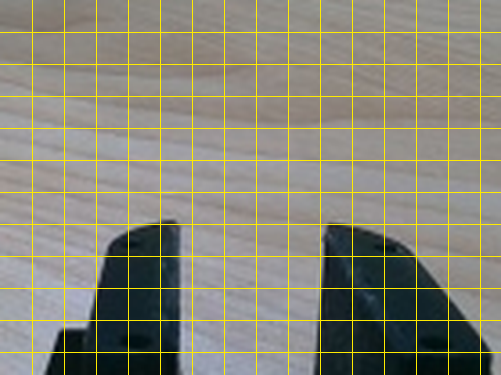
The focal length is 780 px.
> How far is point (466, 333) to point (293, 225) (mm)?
About 91 millimeters, straight-line.
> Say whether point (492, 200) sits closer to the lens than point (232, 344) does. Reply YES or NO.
NO
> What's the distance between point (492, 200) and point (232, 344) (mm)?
I get 67 millimeters.
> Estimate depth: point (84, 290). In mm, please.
About 153 millimeters from the camera.
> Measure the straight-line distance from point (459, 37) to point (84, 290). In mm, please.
~124 millimeters
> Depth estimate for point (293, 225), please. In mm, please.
About 167 millimeters.
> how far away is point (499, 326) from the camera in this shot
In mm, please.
Roughly 149 millimeters.
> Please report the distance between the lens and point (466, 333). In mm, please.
Roughly 76 millimeters from the viewpoint.
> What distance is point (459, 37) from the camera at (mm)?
It's roughly 217 millimeters from the lens.
